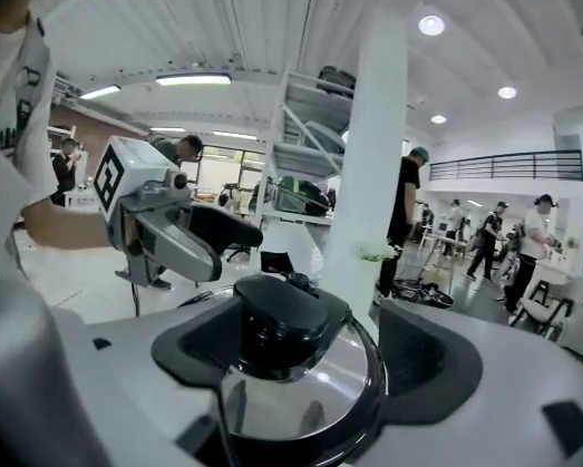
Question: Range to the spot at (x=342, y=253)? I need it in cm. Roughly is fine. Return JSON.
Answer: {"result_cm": 81}

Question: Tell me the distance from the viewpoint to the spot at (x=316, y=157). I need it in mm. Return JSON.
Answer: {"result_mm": 1080}

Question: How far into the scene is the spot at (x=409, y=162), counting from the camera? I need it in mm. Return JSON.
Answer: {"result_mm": 1166}

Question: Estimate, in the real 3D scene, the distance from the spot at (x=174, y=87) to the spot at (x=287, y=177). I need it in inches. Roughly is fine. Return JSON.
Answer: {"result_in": 145}

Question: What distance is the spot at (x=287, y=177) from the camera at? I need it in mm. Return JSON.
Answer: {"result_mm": 1042}

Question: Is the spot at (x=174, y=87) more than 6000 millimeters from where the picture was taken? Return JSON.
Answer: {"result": false}

